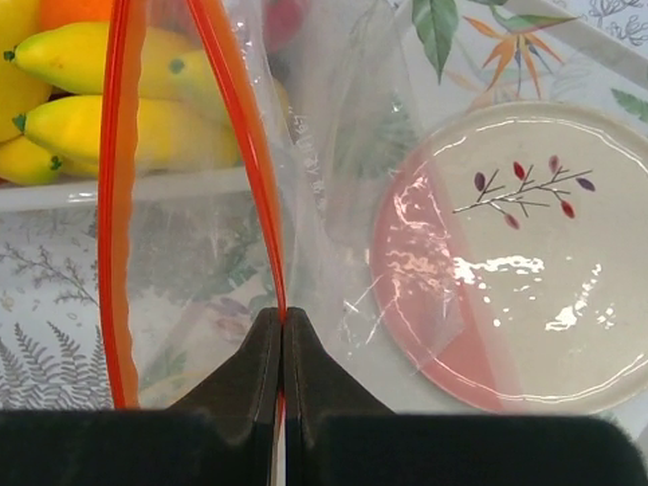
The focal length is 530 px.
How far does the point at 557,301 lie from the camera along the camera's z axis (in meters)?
0.35

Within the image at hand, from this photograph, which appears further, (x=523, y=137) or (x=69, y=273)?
(x=69, y=273)

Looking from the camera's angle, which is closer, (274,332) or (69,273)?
(274,332)

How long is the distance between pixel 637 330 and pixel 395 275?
0.510 ft

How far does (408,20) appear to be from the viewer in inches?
15.46

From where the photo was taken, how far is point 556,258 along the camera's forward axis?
1.165 feet

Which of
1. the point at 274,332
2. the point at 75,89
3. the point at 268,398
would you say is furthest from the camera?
the point at 75,89

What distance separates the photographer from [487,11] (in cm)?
38.6

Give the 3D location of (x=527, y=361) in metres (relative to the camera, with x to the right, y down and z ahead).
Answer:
(0.132, 0.077, 0.350)

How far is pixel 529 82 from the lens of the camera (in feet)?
1.24

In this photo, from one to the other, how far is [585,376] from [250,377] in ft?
1.03

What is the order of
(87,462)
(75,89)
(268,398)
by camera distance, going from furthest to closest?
(75,89), (268,398), (87,462)

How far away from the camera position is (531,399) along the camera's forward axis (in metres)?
0.35

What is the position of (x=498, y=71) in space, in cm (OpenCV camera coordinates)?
(12.2, -12.1, 38.1)

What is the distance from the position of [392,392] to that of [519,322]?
97 millimetres

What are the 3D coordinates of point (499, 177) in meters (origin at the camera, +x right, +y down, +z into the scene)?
(0.118, -0.044, 0.365)

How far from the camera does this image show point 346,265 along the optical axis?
1.211 ft

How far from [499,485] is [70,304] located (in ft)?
1.42

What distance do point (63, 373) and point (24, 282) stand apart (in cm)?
8.2

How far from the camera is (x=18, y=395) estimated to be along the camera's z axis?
406 mm

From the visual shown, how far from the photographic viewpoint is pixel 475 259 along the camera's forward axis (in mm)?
361

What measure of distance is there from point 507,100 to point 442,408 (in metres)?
0.22

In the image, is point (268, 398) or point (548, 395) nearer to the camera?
point (268, 398)
